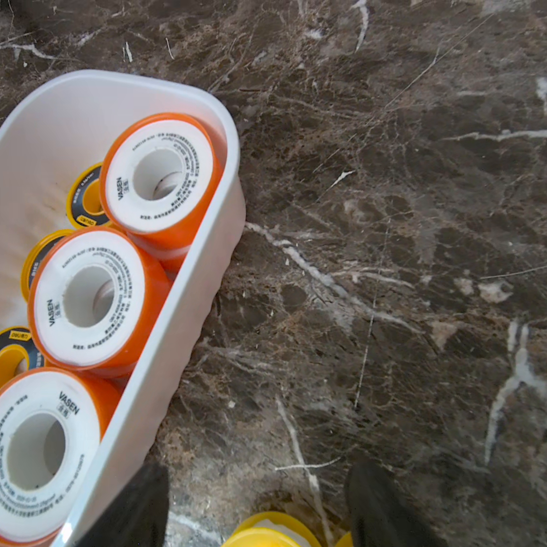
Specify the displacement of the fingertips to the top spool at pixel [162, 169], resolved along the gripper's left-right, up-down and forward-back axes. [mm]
58 millimeters left, then 61 millimeters up, then 142 millimeters forward.
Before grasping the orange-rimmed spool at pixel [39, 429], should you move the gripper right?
No.
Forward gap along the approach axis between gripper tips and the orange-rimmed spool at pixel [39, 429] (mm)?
Approx. 53 millimeters.
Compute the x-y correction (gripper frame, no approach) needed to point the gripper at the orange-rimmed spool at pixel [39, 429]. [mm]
110 millimeters left, then 43 millimeters down.
